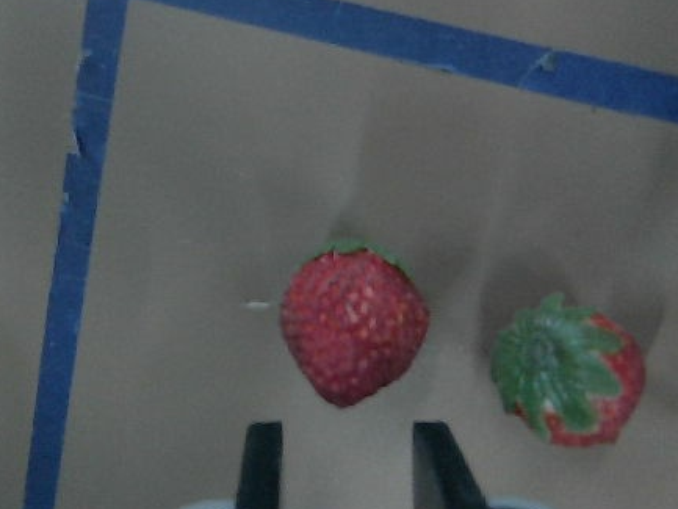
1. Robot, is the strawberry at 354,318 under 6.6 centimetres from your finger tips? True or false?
True.
